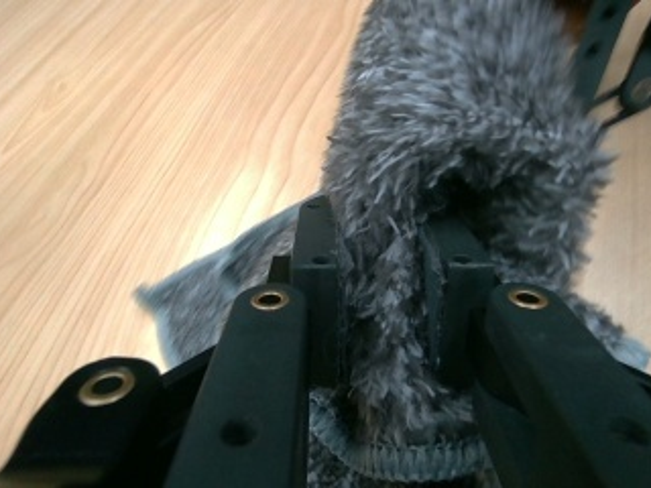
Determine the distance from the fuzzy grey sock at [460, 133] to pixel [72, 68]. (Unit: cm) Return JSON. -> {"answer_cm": 33}
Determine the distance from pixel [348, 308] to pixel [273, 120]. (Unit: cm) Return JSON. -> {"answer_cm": 19}
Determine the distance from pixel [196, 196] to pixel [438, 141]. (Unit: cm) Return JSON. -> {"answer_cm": 18}
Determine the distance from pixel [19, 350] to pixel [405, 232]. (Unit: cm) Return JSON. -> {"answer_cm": 20}
